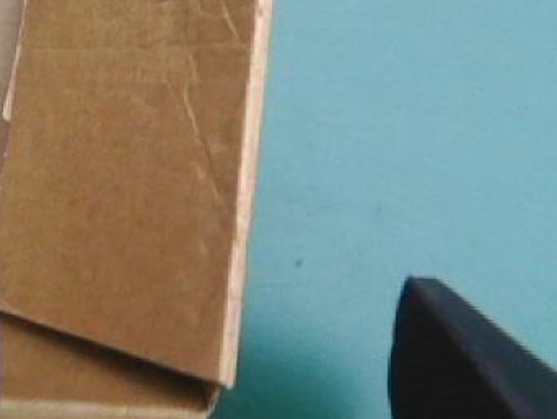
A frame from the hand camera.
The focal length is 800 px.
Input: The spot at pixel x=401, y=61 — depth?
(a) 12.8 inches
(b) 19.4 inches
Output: (a) 12.8 inches
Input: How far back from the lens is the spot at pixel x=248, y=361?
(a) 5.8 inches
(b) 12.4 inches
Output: (b) 12.4 inches
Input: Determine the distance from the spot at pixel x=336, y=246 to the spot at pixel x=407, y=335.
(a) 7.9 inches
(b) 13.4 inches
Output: (a) 7.9 inches
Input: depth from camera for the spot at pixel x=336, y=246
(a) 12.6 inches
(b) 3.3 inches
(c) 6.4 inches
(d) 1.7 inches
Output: (a) 12.6 inches
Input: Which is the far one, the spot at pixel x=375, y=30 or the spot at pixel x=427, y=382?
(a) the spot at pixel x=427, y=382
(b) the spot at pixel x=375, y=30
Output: (b) the spot at pixel x=375, y=30
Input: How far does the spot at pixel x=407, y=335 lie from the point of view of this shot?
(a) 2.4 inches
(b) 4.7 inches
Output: (b) 4.7 inches
